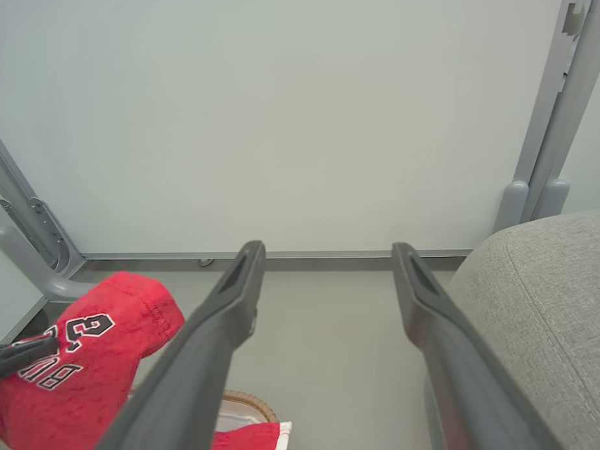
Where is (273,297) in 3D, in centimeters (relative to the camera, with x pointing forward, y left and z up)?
(68.6, 5.5, -15.6)

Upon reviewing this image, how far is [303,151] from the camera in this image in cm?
54.1

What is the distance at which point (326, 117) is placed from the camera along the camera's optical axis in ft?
1.64

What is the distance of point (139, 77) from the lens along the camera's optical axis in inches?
19.76

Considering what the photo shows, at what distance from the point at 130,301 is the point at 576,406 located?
0.30 meters

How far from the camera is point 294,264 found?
2.492ft

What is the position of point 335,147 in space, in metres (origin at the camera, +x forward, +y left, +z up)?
(0.527, -0.060, 0.130)

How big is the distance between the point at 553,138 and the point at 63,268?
1010mm

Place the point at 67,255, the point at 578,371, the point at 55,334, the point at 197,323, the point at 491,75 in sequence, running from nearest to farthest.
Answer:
1. the point at 197,323
2. the point at 578,371
3. the point at 55,334
4. the point at 491,75
5. the point at 67,255

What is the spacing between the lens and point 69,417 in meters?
0.21

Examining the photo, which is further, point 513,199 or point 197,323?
point 513,199

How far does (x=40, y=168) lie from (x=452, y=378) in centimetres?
79.9

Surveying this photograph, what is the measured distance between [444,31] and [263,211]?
41.3 centimetres

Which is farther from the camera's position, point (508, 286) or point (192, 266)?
point (192, 266)

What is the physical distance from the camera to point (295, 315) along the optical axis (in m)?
0.64

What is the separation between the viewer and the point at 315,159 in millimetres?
545

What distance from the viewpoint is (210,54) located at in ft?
1.53

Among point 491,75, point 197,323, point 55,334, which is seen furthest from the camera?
point 491,75

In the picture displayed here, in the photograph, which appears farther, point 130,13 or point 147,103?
point 147,103

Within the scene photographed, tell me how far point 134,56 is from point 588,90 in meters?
0.67

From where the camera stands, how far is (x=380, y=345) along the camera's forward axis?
0.56m

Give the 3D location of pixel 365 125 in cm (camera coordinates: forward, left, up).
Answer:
(49.9, -10.5, 15.8)

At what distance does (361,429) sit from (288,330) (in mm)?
213
